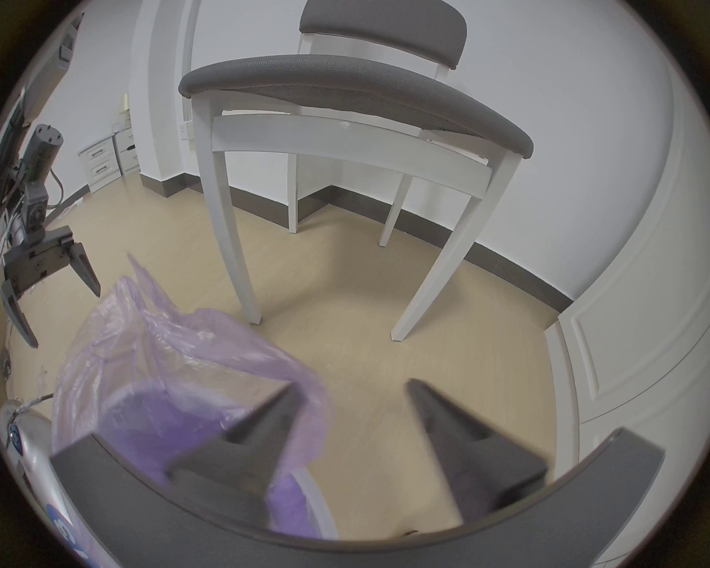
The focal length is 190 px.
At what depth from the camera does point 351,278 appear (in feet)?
1.81

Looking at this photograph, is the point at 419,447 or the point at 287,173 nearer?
the point at 419,447

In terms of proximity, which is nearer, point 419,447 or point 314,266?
point 419,447

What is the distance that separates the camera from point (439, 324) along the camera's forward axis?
493mm

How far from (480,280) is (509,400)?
455mm

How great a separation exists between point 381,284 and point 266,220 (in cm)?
49.8

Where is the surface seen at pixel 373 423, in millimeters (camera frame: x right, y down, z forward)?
(35, 261, 309)

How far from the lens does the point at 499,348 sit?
46.7cm

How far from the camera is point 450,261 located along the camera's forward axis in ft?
0.87

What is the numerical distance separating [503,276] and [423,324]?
1.745ft

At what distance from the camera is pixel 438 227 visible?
714 millimetres

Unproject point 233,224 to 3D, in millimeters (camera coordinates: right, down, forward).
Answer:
(-173, -85, 238)

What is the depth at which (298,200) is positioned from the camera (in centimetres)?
62.2

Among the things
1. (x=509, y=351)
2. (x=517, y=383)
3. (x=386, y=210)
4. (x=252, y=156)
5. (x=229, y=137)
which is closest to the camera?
(x=229, y=137)

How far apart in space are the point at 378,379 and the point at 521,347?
1.651ft

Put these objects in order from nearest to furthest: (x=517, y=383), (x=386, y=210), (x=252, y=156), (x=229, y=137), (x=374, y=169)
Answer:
(x=229, y=137) < (x=517, y=383) < (x=252, y=156) < (x=374, y=169) < (x=386, y=210)

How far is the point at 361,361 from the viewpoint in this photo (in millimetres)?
393

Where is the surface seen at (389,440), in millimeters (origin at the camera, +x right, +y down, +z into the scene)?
(64, 288, 291)

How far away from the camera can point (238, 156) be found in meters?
0.56

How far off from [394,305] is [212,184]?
1.537 ft

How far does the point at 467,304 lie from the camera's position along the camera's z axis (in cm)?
56.8

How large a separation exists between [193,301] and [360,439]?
0.50 m

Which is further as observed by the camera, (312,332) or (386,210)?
(386,210)
